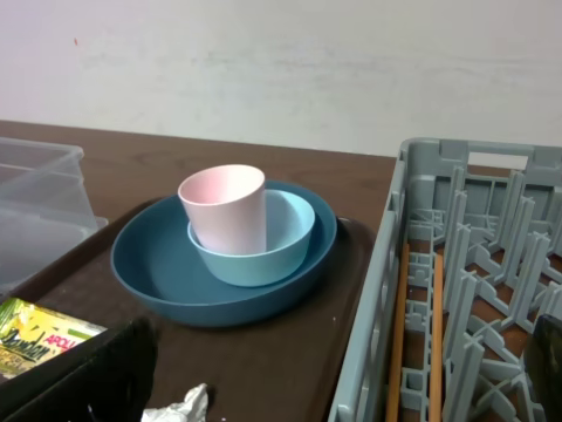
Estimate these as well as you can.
Work out how far the cup near [220, 192] is from the camera's viewpoint. [cm] Answer: The cup near [220, 192] appears at a camera distance of 35.6 centimeters.
Not the length, the width: how wide is the cup near [220, 192] (cm)? Answer: A grasp on the cup near [220, 192] requires a jaw opening of about 6.6 centimeters.
